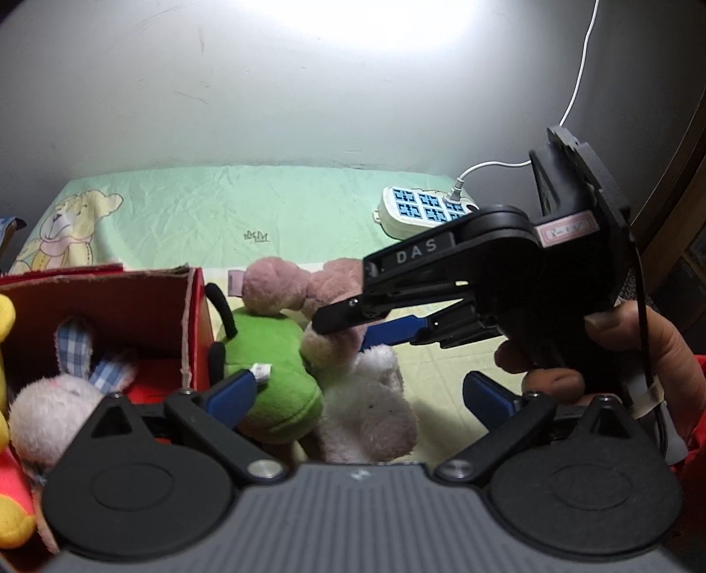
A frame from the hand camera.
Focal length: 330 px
**What's the straight distance from point (246, 38) over to point (310, 99), in millimetres? Tell me briefly.**
Taking depth into account, point (246, 38) and point (310, 99) are 152 millimeters apart.

**What's the straight distance from point (225, 119) over to point (226, 227), in millimetres? Tell me briefly.**
Taking depth into account, point (225, 119) and point (226, 227) are 203 millimeters apart.

**What's the straight distance from point (266, 31) over to point (107, 381), in millimetres? Tell me briefly.**
Taking depth into account, point (266, 31) and point (107, 381) are 477 millimeters apart.

**How far back from the lens is point (226, 227), in millimetres? Tell me briefly.**
Along the camera's viewing axis, point (226, 227) is 391 millimeters out.

